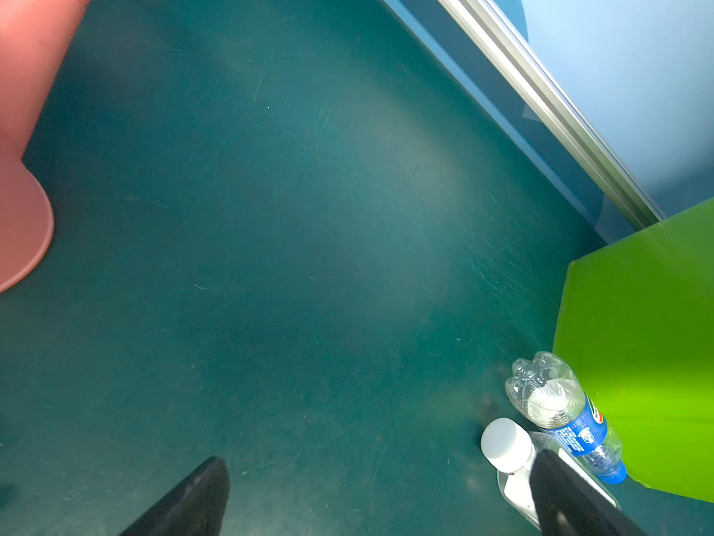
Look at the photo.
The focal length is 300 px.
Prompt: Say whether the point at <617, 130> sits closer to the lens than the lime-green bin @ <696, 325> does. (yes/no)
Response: No.

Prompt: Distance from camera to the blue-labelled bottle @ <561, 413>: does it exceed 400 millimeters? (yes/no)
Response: No.

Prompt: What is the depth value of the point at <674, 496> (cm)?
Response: 37.1 centimeters.

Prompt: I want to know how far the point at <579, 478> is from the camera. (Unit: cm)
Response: 7.2 centimeters.

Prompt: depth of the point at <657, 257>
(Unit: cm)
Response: 30.3 centimeters.

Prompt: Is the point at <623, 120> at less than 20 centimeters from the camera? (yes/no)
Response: No.

